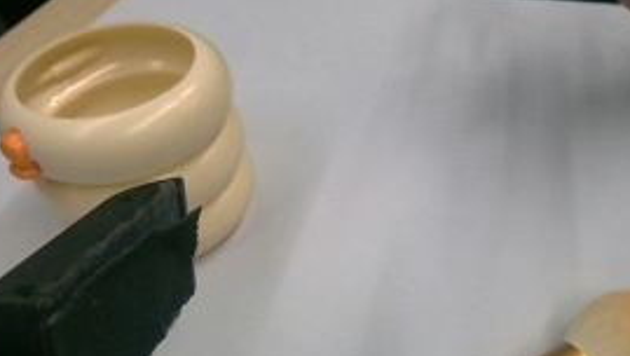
Could you estimate how far point (450, 57) is from the camera?
1. 237 millimeters
2. 141 millimeters
3. 400 millimeters
4. 673 millimeters
3.
Pick the nearer of point (443, 354) and point (324, 90).
1. point (324, 90)
2. point (443, 354)
2.
When you look at this photo, can you tell me which of the two, point (432, 265) or point (90, 141), is positioned farther away from the camera that took it?
1. point (90, 141)
2. point (432, 265)
2.
how far is it point (432, 265) to point (544, 101)
1. 169 millimeters
2. 117 millimeters
1.
Determine whether point (544, 101) is positioned at a distance of less than 200 millimeters from the camera.
1. No
2. Yes
1.
Roughly how far is point (443, 354) from point (324, 90) in the actual scene?
1. 876 millimeters
2. 434 millimeters
3. 215 millimeters
4. 1767 millimeters
3.
From where this photo was taken, how far away is point (211, 76)?
1. 244 millimeters
2. 122 millimeters
1.
